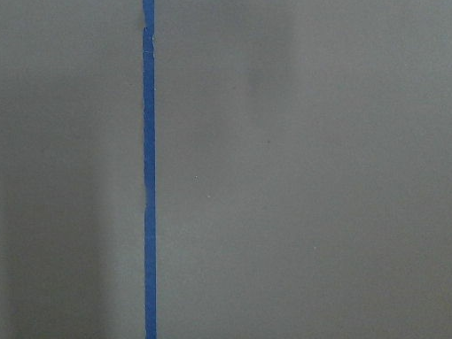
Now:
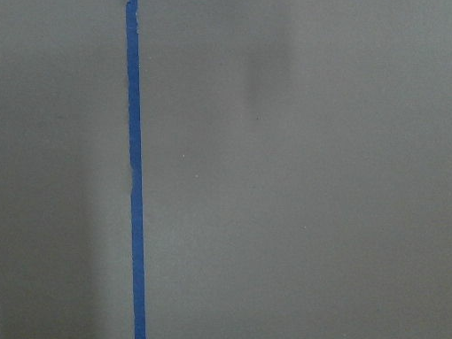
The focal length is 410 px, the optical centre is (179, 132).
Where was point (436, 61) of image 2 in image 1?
[444, 87]
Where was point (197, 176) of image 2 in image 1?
[209, 196]
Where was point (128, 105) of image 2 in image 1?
[143, 126]
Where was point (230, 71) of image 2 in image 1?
[243, 94]
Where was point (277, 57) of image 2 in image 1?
[289, 81]
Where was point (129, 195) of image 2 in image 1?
[143, 213]
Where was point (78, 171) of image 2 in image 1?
[93, 189]
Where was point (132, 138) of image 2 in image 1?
[146, 158]
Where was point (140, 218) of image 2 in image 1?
[153, 236]
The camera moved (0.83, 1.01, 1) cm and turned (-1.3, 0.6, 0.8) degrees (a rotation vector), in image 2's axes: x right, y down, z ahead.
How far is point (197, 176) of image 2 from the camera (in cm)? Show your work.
Match in image 1: (209, 196)
Lens distortion: small
Corrected for the turn = (209, 196) rotated by (1.3, -0.6, -0.8) degrees = (205, 186)
Disparity in y = 186 - 176 = 10 px
Pixels from centre = 186 - 132 = 54 px
Depth = (focal length * move down - pixels from centre * move ahead) / disparity = (410 * 1.01 - 54 * 1) / 10 = (414.1 - 54) / 10 = 360.1 / 10 = 36.0 cm
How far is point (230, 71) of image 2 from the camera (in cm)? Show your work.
Match in image 1: (243, 94)
Lens distortion: small
Corrected for the turn = (243, 94) rotated by (1.3, -0.6, -0.8) degrees = (238, 84)
Disparity in y = 84 - 71 = 13 px
Pixels from centre = 84 - 132 = -48 px
Depth = (focal length * move down - pixels from centre * move ahead) / disparity = (410 * 1.01 - (-48) * 1) / 13 = (414.1 - (-48)) / 13 = 462.1 / 13 = 35.5 cm
